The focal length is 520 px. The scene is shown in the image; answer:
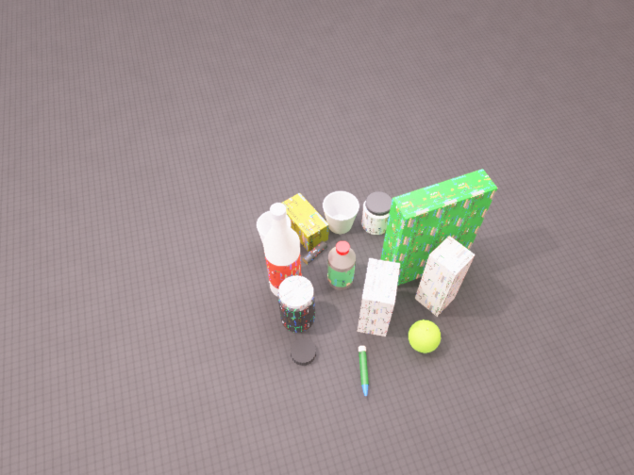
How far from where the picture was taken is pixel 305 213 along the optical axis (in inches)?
50.77

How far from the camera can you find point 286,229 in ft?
3.44

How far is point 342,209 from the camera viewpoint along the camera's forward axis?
1.35 metres

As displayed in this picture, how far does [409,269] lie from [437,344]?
0.612 ft

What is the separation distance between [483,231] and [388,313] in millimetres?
430

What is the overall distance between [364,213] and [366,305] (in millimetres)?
301

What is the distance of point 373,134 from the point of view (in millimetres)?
1540

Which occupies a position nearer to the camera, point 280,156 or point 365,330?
point 365,330

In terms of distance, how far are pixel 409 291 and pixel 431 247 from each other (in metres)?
0.14

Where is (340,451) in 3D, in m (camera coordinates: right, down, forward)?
(0.047, 0.433, 1.038)

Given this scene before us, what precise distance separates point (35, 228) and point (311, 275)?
0.71 metres

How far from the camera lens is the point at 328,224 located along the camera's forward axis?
4.173 feet

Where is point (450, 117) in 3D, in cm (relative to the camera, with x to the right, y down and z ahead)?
(41.6, -37.5, 158.3)

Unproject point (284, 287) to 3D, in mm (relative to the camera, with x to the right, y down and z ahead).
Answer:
(-68, 107, 1096)

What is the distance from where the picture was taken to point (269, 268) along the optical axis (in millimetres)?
1144

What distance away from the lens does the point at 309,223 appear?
1.27 meters

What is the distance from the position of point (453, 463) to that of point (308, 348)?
381 millimetres

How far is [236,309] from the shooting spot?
1.22m

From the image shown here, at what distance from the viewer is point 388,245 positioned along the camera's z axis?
1.15m
